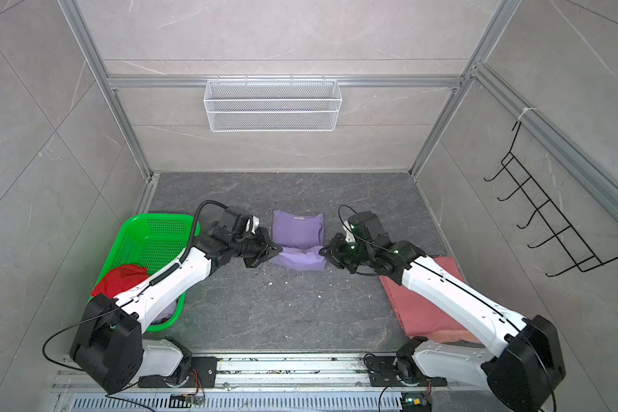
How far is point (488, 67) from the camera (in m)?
0.860
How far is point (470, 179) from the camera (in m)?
0.966
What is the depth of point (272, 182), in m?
1.202
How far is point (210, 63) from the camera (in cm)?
89.8
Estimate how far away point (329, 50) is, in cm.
86.7
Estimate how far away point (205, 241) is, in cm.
60.3
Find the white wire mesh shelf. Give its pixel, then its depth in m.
(322, 106), 0.903 m
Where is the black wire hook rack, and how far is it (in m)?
(525, 182), 0.731 m
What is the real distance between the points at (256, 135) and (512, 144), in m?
0.799
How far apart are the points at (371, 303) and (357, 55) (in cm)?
77.9
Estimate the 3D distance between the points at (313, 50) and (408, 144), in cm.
57.4
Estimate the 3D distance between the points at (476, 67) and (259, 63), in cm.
68.2
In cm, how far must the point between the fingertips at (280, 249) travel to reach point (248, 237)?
13.1
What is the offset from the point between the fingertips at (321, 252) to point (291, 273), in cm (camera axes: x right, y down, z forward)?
-7.4, 9.6, 12.2
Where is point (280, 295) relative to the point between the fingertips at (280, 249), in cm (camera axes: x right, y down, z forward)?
0.3, 16.2, 9.5
